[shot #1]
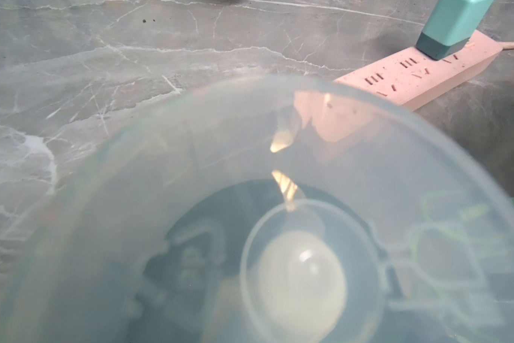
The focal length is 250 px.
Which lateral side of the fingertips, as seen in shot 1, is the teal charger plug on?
Right.
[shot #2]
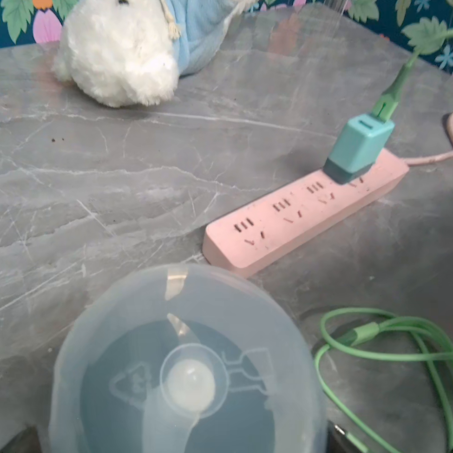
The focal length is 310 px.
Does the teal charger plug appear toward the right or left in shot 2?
Right.
